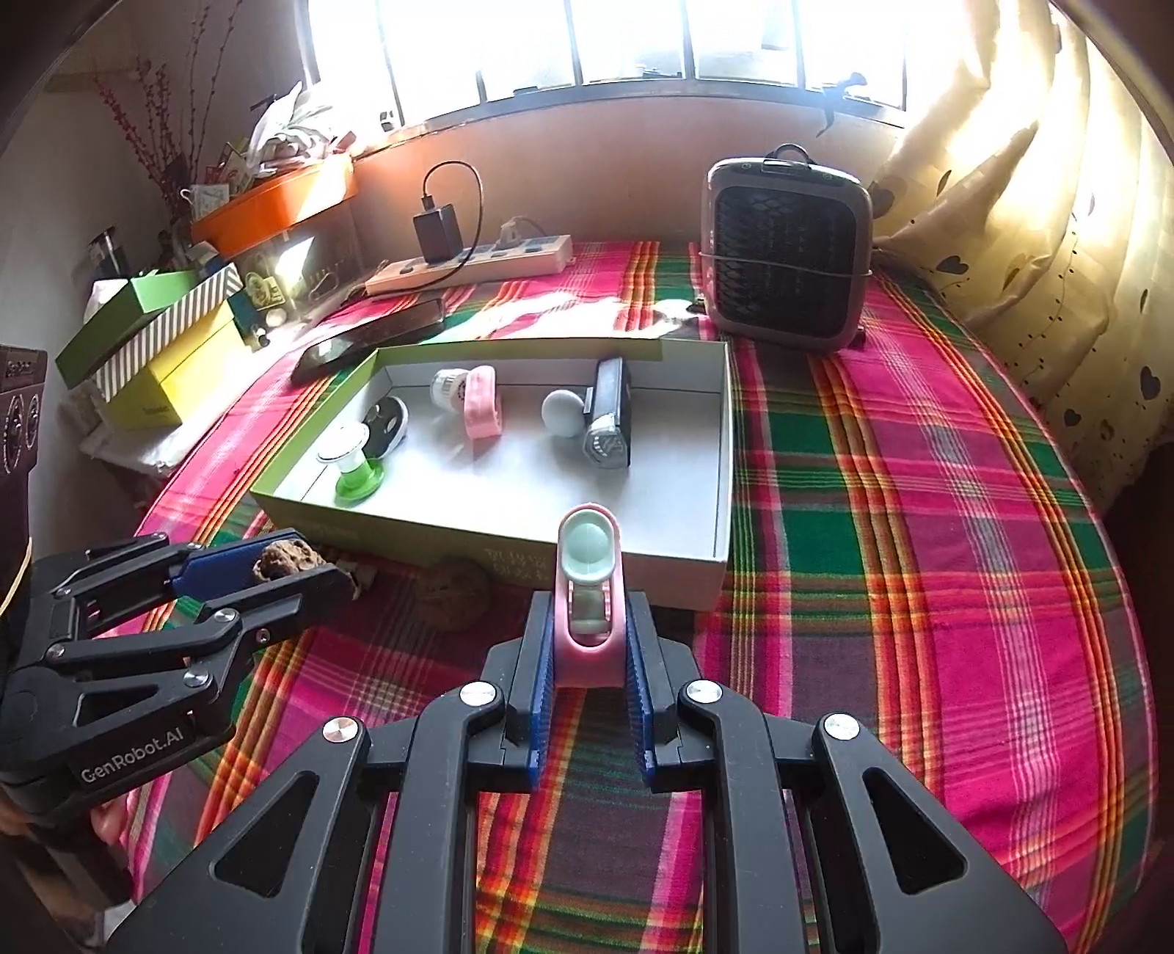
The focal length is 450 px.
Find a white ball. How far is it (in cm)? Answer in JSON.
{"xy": [564, 405], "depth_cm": 23.5}
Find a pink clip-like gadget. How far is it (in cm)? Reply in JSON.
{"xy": [588, 561], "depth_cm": 11.8}
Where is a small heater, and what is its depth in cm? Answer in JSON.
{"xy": [784, 227], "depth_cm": 23.1}
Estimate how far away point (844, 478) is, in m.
0.20
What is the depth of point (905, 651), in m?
0.14
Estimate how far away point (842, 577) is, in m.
0.17
